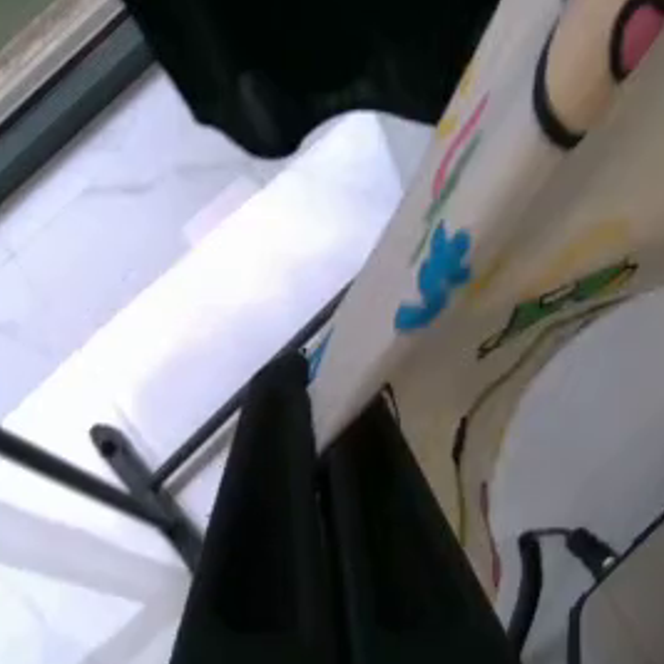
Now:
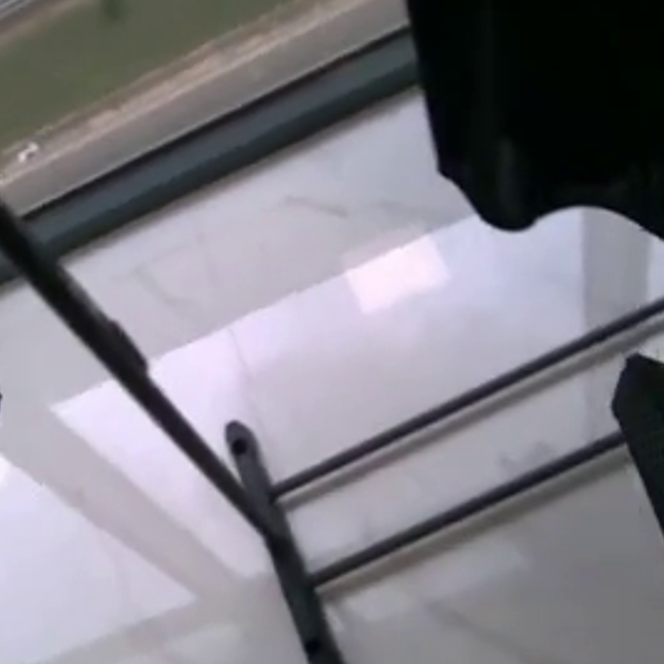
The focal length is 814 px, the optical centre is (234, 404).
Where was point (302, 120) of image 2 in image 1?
[75, 110]
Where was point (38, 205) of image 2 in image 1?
out of view
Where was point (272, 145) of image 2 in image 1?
[54, 143]
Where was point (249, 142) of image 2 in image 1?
[31, 147]
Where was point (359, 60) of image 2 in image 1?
[111, 36]
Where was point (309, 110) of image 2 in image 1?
[79, 98]
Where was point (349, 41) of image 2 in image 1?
[95, 19]
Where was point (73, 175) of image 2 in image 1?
out of view
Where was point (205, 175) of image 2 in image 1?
out of view
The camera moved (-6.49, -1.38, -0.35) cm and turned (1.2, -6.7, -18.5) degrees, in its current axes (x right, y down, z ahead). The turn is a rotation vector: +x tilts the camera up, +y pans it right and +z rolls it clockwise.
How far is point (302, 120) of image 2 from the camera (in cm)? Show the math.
Same point in image 1: (75, 110)
Lens distortion: small
With the camera's turn undone = (75, 110) rotated by (-1.2, 6.7, 18.5) degrees = (268, 112)
Shift in x = 268 - 302 = -34 px
Pixels from centre = 268 - 234 = 34 px
Depth = (focal length * move right - pixels from centre * move ahead) / shift = (814 * (-6.49) - 34 * (-0.35)) / (-34) = (-5282.86 - (-11.9)) / (-34) = -5270.96 / (-34) = 155.0 cm
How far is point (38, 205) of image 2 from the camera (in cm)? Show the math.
Same point in image 1: out of view, so can't triangulate
Estimated depth ~ 168.1 cm
